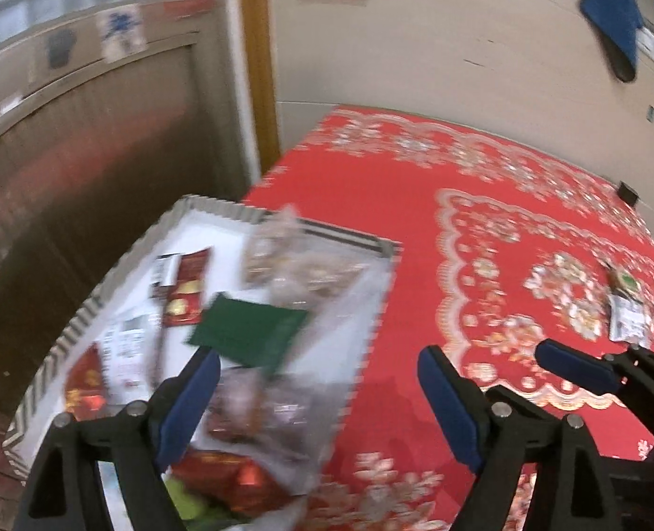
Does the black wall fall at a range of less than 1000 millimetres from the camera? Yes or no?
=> I don't see any black wall in this image.
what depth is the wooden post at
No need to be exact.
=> roughly 522 millimetres
